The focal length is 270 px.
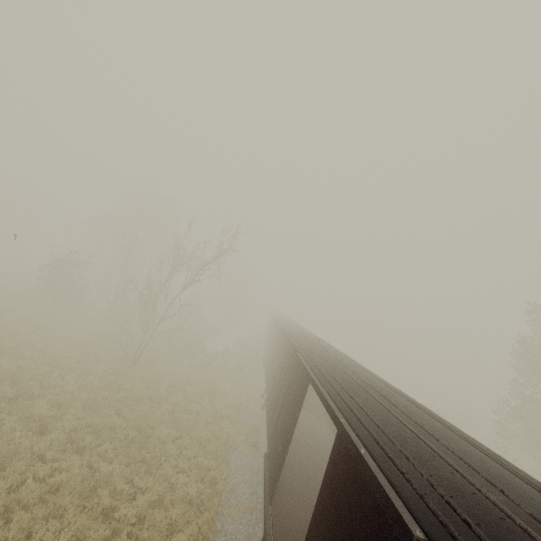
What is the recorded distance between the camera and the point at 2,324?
15.9m

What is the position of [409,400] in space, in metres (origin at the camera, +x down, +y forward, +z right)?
(3.07, 6.39, 3.29)

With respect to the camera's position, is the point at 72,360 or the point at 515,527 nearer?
the point at 515,527

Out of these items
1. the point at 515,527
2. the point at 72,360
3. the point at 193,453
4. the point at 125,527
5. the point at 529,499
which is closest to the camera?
the point at 515,527

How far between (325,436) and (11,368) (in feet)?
45.6

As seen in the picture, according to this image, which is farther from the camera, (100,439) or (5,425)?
(100,439)

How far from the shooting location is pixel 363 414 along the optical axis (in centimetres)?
462

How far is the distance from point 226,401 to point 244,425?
2.37 meters

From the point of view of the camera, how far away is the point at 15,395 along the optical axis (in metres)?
10.7

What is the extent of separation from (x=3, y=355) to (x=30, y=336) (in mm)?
3158

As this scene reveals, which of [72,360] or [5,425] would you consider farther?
[72,360]

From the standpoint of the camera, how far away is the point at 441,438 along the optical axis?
4.22m

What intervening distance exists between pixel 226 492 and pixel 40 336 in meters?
14.7

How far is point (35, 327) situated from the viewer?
17016 mm

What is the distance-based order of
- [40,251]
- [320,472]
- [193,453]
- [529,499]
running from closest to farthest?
[529,499] < [320,472] < [193,453] < [40,251]

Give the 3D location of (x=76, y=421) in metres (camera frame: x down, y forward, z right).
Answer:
(5.36, 9.62, -6.90)

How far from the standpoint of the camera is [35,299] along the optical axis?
74.6 feet
